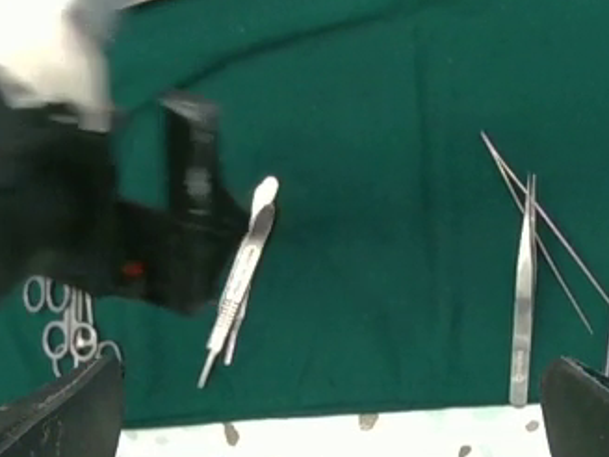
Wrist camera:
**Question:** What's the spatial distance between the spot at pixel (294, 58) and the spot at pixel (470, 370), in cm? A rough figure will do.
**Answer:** roughly 23cm

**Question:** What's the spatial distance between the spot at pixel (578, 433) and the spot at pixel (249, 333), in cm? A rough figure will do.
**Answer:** roughly 38cm

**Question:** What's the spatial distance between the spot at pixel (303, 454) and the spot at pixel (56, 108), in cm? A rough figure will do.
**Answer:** roughly 29cm

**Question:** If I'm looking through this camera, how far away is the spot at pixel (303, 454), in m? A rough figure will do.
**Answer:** Maybe 0.47m.

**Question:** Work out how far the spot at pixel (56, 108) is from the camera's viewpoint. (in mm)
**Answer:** 278mm or so.

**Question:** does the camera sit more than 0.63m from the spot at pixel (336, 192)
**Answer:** no

